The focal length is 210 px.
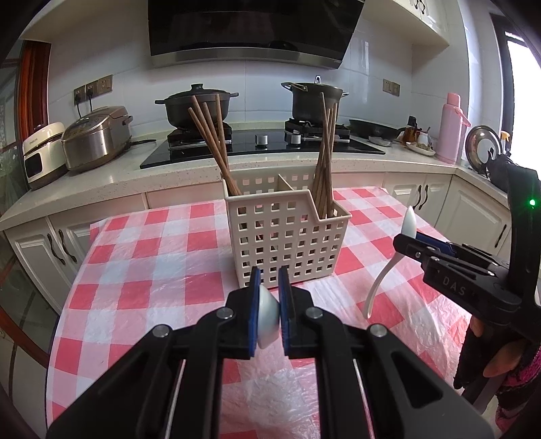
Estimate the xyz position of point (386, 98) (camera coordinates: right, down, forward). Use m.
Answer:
(0.783, -0.835, 1.057)

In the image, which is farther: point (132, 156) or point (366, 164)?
point (132, 156)

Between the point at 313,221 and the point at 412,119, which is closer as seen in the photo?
the point at 313,221

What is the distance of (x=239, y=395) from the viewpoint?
0.155 m

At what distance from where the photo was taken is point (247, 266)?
244 millimetres

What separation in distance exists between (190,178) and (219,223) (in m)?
0.131

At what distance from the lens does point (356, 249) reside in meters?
0.356

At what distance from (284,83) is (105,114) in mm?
673

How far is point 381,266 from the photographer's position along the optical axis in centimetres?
31.4

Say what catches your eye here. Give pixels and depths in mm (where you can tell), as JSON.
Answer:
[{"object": "pink flask", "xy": [451, 128]}, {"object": "cream spoon", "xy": [266, 317]}, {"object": "knitted sleeve", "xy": [521, 381]}, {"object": "red-and-white checked cloth", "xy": [152, 270], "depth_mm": 300}, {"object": "rice cooker", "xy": [94, 138]}, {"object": "cream slotted basket", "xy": [287, 236], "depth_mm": 234}]

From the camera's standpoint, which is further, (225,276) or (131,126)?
(131,126)

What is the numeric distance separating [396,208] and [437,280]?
459 mm

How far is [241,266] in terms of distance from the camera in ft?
0.791

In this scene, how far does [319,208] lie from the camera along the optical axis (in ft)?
0.907

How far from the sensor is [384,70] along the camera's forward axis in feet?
3.094

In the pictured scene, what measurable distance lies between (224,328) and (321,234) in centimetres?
19.4

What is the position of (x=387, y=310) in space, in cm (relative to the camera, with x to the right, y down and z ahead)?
(16.5, 12.4, 24.0)

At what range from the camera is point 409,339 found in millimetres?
194
